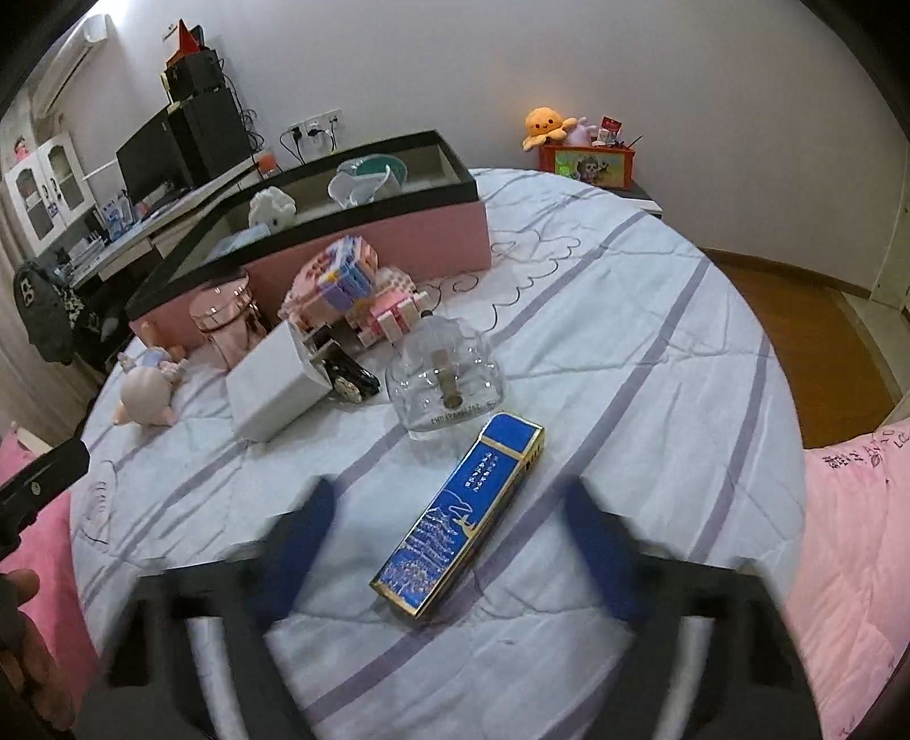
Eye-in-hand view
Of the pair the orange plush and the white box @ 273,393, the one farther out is the orange plush.
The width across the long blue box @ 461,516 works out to 2 centimeters.
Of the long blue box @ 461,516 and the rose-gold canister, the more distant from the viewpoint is the rose-gold canister.
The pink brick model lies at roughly 16 centimeters from the camera.
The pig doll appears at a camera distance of 16 centimeters.
